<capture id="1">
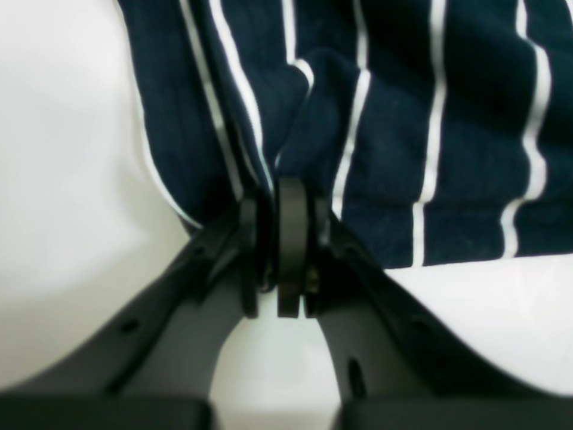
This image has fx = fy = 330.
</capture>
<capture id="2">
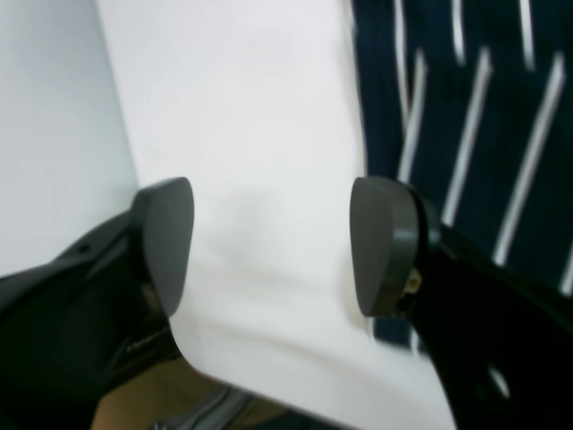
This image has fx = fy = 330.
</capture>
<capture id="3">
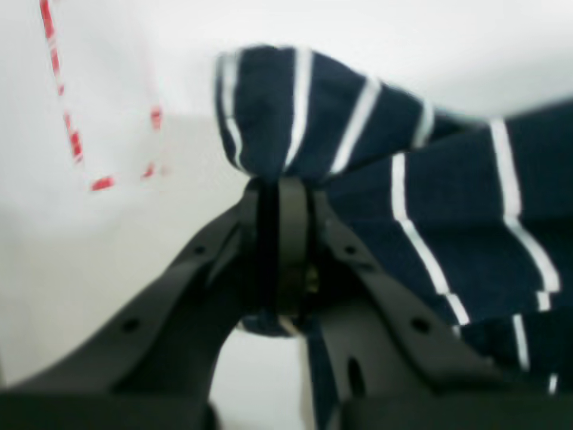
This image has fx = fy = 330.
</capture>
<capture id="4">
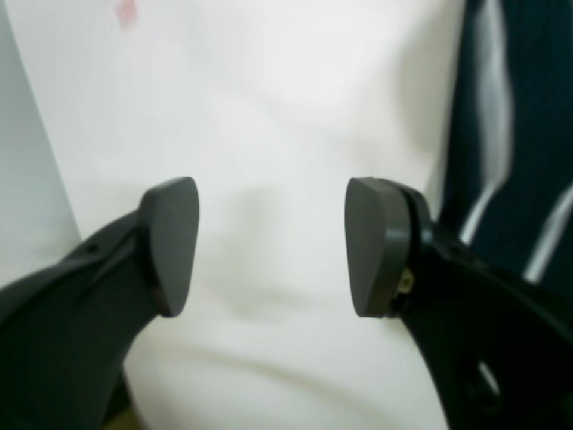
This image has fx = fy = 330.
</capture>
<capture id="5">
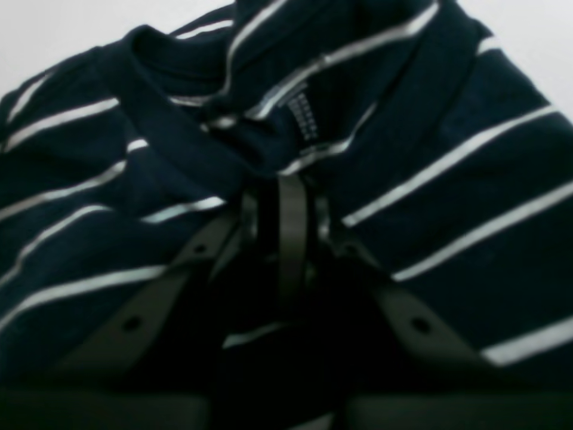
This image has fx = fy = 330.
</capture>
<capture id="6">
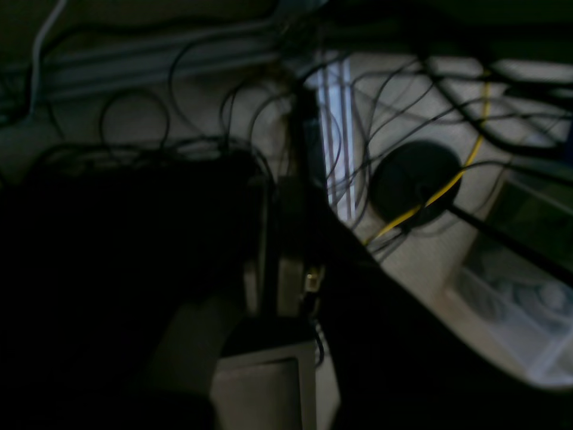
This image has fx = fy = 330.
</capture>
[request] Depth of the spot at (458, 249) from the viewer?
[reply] about 87.9 cm
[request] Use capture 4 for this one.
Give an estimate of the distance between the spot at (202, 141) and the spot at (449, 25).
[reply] about 15.6 cm
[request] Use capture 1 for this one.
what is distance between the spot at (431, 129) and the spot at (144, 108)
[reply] about 11.3 cm
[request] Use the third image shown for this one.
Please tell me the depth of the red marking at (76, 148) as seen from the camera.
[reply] about 25.3 cm
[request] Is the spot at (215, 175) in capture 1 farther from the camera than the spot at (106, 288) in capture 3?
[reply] no
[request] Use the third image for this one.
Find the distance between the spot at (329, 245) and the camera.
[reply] about 8.8 cm
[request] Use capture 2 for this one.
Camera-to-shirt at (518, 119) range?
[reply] about 15.8 cm
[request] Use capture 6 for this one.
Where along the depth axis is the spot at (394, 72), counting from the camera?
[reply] about 62.1 cm
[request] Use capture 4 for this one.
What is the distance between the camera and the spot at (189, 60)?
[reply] about 21.5 cm
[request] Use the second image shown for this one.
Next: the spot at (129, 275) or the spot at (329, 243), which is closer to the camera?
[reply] the spot at (129, 275)
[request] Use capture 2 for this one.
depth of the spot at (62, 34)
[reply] about 35.2 cm
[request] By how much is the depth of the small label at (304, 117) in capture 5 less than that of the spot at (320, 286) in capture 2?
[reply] 11.7 cm
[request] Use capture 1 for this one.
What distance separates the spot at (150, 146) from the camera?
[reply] about 12.3 cm
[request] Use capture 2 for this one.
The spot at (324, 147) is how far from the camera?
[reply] about 22.4 cm
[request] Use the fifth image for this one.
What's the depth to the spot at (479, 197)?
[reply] about 11.0 cm
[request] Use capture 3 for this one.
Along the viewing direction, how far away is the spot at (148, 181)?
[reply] about 22.8 cm
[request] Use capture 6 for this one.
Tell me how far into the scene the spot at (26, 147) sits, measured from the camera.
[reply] about 53.1 cm
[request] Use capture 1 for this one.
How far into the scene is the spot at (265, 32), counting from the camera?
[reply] about 12.5 cm
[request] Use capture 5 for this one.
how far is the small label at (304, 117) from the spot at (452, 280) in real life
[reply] about 8.0 cm
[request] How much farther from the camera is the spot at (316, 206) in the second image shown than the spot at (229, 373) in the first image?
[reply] 10.8 cm
